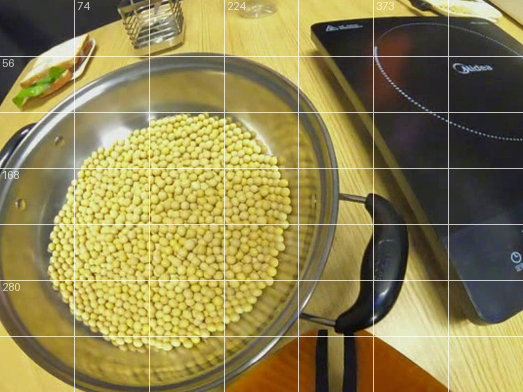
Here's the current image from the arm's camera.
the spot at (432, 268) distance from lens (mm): 180
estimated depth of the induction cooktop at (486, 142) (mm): 175
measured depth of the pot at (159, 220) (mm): 222
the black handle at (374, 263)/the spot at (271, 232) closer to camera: black handle at (374, 263)
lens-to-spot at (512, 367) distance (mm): 126
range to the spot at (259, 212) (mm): 213
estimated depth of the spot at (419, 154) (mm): 181
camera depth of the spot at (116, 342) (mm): 172
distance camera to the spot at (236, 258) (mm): 199
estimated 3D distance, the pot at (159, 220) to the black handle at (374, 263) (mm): 160
